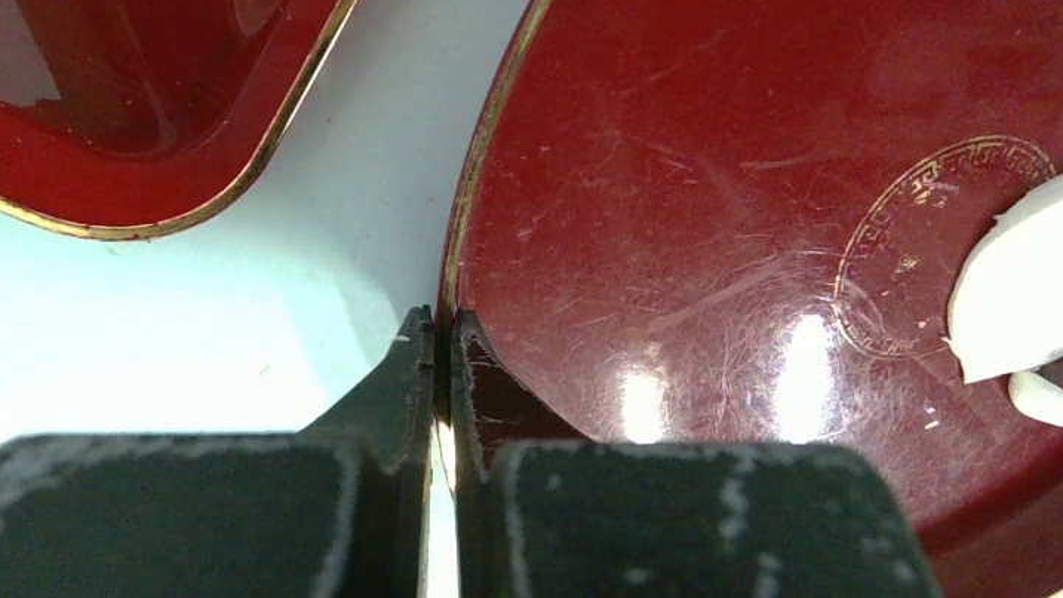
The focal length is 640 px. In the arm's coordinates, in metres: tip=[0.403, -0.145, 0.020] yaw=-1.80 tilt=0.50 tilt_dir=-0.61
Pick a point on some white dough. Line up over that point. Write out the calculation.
White dough: pixel (1014, 299)
Spot straight below the gripper: (446, 325)
Error right in the picture ≈ 0.166 m
Error up in the picture ≈ -0.012 m, ignoring height (the point only appears above the landing spot because of the viewpoint)
Picture right, in the arm's axes = (cos(yaw), sin(yaw)) = (cos(-1.80), sin(-1.80)) = (-0.227, -0.974)
Picture up, in the arm's axes = (-sin(yaw), cos(yaw)) = (0.974, -0.227)
Move = error right · picture right + error up · picture up = 0.166 · (-0.227, -0.974) + (-0.012) · (0.974, -0.227) = (-0.049, -0.159) m
Goal = tip + move = (0.403, -0.145) + (-0.049, -0.159) = (0.354, -0.304) m
Length of the move = √((-0.049)² + (-0.159)²) = 0.166 m
Lined up to begin with (within 0.02 m)? 0.166 ≥ 0.02, so no
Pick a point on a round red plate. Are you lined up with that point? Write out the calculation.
Round red plate: pixel (783, 103)
Spot straight below the gripper: (446, 325)
Error right in the picture ≈ 0.076 m
Error up in the picture ≈ 0.050 m
Picture right, in the arm's axes = (cos(yaw), sin(yaw)) = (cos(-1.80), sin(-1.80)) = (-0.227, -0.974)
Picture up, in the arm's axes = (-sin(yaw), cos(yaw)) = (0.974, -0.227)
Move = error right · picture right + error up · picture up = 0.076 · (-0.227, -0.974) + 0.050 · (0.974, -0.227) = (0.031, -0.085) m
Goal = tip + move = (0.403, -0.145) + (0.031, -0.085) = (0.434, -0.230) m
Length of the move = √(0.031² + (-0.085)²) = 0.090 m
Lined up (within 0.02 m)? 0.090 ≥ 0.02, so no
